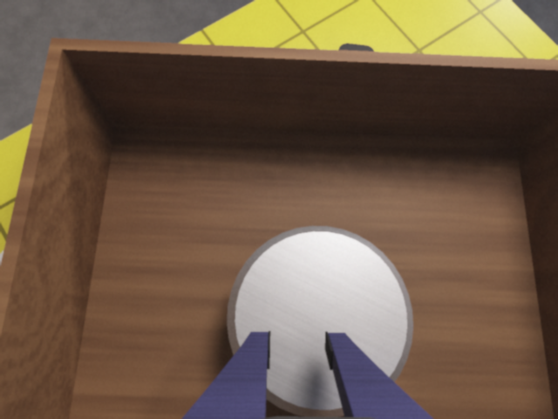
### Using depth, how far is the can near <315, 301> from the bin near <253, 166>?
About 9.2 centimetres.

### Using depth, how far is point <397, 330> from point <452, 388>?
About 5.7 centimetres.

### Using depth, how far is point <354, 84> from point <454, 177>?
About 8.9 centimetres.

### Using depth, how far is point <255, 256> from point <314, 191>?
About 6.3 centimetres.

